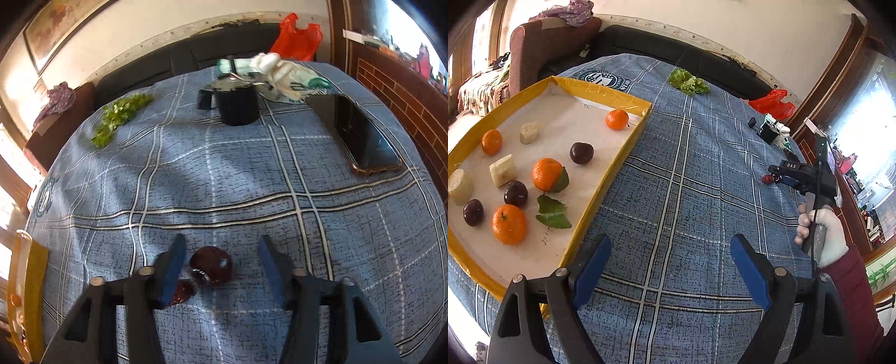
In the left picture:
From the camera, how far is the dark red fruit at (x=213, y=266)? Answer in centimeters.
10.4cm
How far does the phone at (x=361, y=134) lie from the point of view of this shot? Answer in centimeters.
13.7cm
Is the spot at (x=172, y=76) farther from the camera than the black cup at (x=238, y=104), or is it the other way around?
the spot at (x=172, y=76)
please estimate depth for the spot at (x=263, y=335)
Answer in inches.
3.2in
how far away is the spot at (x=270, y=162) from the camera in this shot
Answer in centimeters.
15.3cm
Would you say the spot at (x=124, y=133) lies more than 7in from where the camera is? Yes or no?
yes
